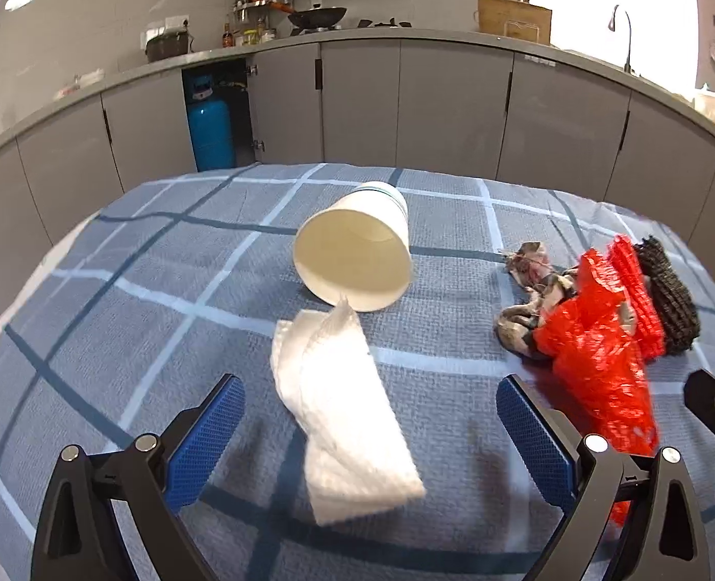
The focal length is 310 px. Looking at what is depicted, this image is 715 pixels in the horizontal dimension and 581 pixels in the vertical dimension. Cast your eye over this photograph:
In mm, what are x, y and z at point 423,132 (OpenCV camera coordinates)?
(254, -615, 1103)

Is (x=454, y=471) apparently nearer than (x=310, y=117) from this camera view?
Yes

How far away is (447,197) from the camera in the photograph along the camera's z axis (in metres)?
0.31

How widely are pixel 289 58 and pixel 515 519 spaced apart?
1641mm

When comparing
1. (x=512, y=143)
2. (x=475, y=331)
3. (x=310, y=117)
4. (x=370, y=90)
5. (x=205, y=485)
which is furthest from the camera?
(x=310, y=117)

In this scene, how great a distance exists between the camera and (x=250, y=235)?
10.53 inches

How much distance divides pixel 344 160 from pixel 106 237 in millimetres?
1238

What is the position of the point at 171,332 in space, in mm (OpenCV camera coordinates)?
(-125, 28, 183)

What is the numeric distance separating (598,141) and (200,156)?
1759 mm

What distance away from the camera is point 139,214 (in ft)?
1.04

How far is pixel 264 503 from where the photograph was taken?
0.363 ft

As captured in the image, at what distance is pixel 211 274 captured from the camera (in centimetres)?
22.8

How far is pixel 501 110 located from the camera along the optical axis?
0.88m

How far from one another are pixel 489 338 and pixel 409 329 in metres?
0.05

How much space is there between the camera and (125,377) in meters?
0.15

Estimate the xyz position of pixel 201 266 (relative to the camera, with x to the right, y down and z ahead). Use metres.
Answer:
(-0.127, -0.020, 0.235)

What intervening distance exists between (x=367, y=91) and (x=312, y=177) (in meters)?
1.02

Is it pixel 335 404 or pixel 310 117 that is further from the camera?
pixel 310 117

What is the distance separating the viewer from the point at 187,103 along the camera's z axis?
125.5cm

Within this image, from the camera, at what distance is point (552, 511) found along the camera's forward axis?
0.314ft

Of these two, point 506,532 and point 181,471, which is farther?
point 506,532

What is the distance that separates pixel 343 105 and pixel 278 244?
1218mm

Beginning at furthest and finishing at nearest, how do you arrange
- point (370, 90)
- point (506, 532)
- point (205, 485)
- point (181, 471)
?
point (370, 90), point (205, 485), point (506, 532), point (181, 471)
